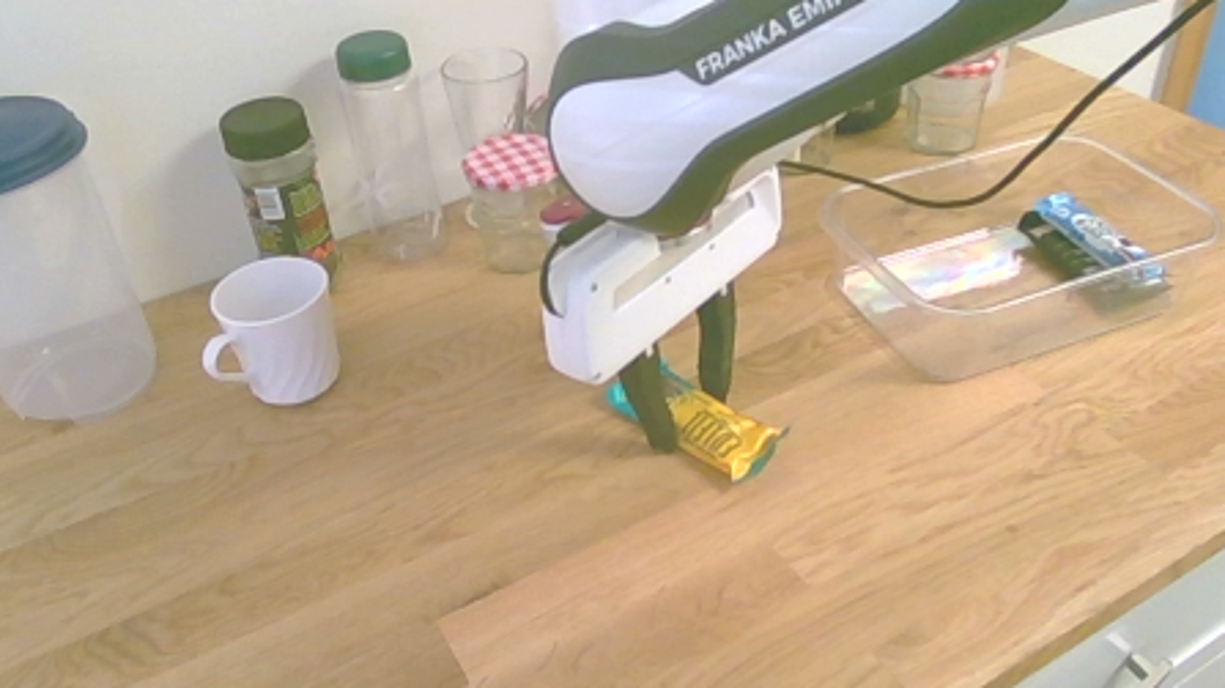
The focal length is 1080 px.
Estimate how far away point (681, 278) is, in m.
0.661
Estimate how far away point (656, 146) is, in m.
0.454
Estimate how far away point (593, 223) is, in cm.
61.0
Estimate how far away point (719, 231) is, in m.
0.681
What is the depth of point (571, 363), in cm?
62.5
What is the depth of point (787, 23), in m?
0.397
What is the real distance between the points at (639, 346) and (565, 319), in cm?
6.0
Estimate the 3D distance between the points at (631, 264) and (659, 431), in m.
0.134
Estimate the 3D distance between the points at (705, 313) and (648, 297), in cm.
9.7
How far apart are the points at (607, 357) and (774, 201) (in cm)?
17.1
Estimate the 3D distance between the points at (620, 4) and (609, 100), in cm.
11.4
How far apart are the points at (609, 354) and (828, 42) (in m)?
0.278
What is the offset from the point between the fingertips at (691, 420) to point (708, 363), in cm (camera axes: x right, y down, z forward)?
1.2, -4.0, 0.7
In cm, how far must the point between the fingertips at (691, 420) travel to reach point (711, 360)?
4.4
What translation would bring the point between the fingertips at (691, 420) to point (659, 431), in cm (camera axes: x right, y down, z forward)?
-2.5, 0.3, -4.2
